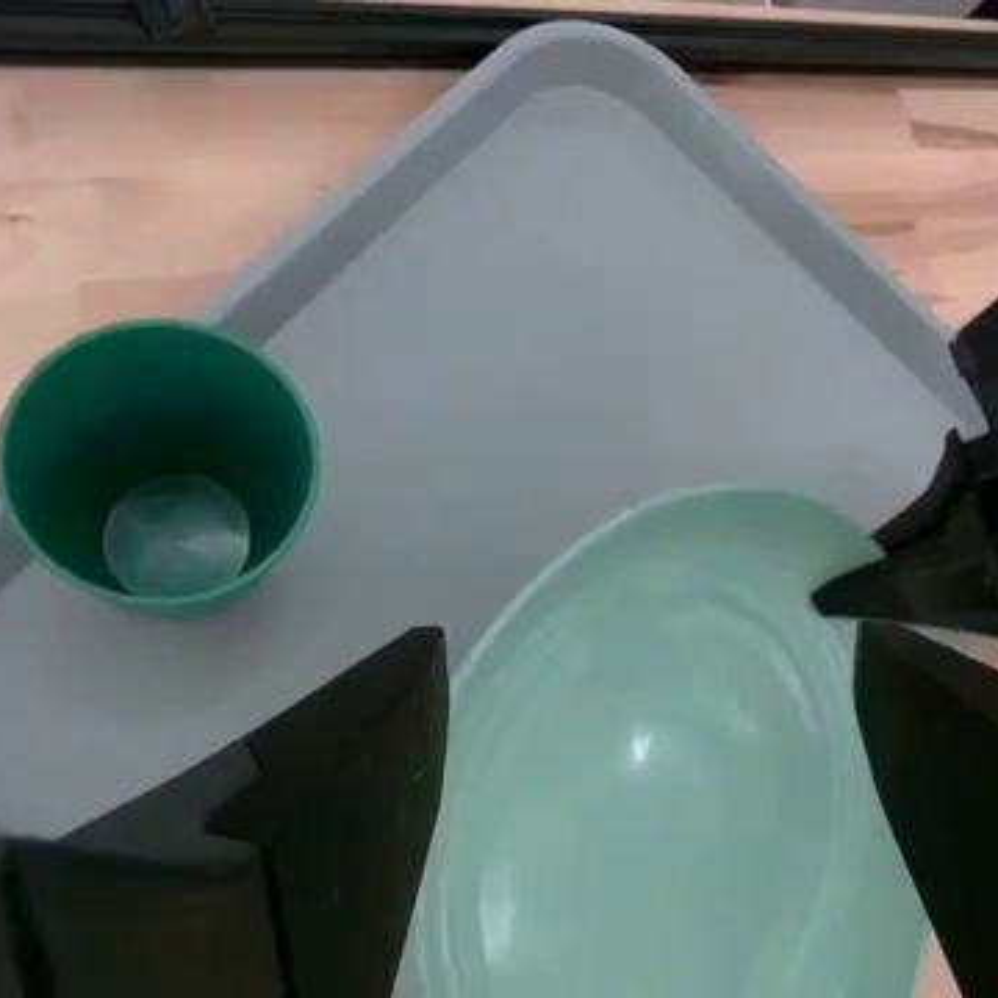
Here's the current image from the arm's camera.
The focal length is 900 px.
Prompt: How far off are the gripper fingertips from the dark green cup?
[1] 0.086 metres
[2] 0.148 metres
[3] 0.254 metres
Response: 3

